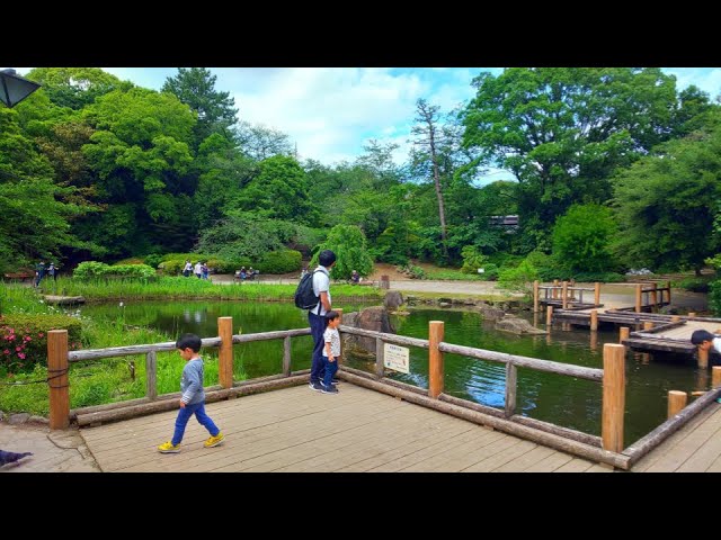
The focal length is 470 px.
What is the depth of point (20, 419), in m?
4.453
